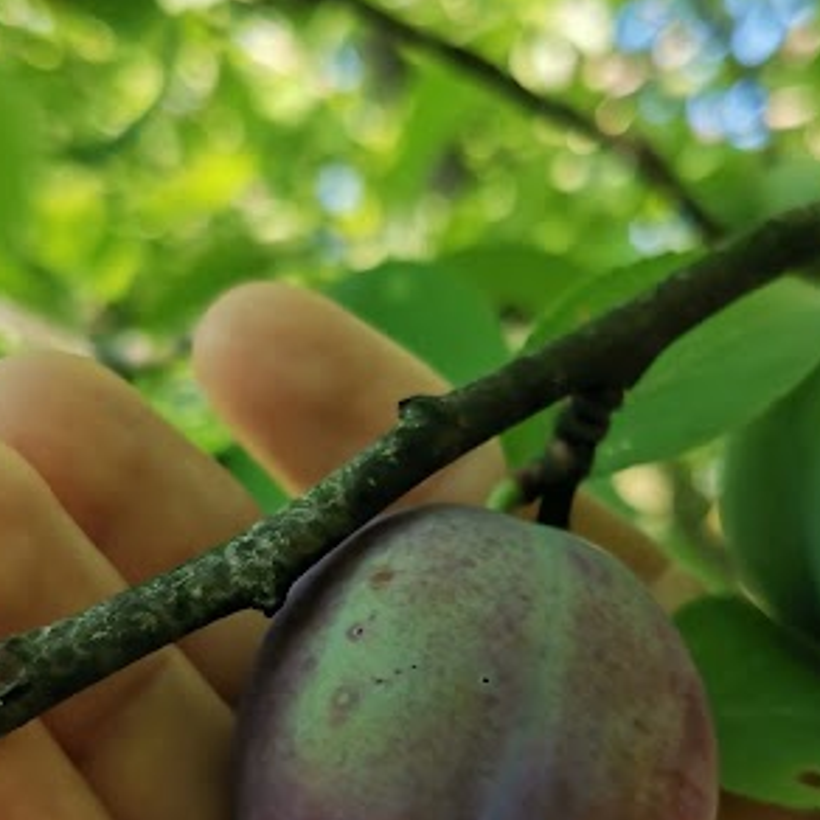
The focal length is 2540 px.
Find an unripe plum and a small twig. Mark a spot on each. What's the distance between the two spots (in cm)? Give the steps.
Unripe plum: at (473, 787), depth ≈ 20.4 cm
Small twig: at (568, 453), depth ≈ 22.2 cm
Gap in the image plane ≈ 2.9 cm
Depth gap = 22.2 - 20.4 = 1.8 cm
Total distance = √(gap in the image plane² + depth gap²) = √(2.9² + 1.8²) = 3.4 cm
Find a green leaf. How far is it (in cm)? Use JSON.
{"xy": [728, 372], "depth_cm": 23.2}
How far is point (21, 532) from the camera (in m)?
0.232
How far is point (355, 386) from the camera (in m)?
0.264
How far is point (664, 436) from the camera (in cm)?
23.1
